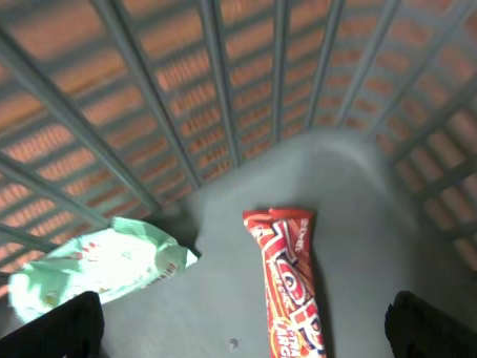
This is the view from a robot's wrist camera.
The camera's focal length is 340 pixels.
**Question:** Which side of the frame, right or left, would you cut away to lose the pale green packet at pixel (113, 260) while keeping the snack packet at pixel (280, 226)?
**Answer:** left

**Question:** To close the gap between the snack packet at pixel (280, 226) and the pale green packet at pixel (113, 260) by moving only the pale green packet at pixel (113, 260), which way should the arm slide it in the image, right or left?
**Answer:** right

